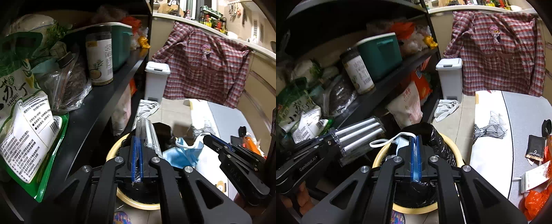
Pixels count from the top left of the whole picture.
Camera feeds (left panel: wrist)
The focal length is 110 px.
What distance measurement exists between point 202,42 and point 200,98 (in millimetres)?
563

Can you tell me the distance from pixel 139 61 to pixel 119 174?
52.7 cm

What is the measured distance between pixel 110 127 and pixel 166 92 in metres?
0.713

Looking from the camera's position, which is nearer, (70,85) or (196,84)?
(70,85)

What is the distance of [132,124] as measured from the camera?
670 mm

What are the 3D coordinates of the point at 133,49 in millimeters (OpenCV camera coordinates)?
(-33, -430, 638)

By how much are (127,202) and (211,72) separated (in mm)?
1038

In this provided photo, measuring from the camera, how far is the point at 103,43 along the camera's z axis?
0.188 meters

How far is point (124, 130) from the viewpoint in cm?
61.3

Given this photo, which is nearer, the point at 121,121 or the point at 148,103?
the point at 121,121

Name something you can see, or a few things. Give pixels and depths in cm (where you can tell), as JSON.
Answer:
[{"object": "black shelf", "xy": [103, 96], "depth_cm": 22.2}, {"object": "jar", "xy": [100, 57], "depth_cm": 20.5}, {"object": "blue face mask", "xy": [184, 153]}]

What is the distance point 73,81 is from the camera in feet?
0.573

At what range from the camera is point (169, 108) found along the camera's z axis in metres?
0.940

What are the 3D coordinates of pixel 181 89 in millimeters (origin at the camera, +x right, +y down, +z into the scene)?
(456, -239, 1041)

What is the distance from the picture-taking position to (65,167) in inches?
3.97

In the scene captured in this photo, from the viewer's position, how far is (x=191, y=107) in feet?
1.493

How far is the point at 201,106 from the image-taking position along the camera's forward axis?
1.558 feet
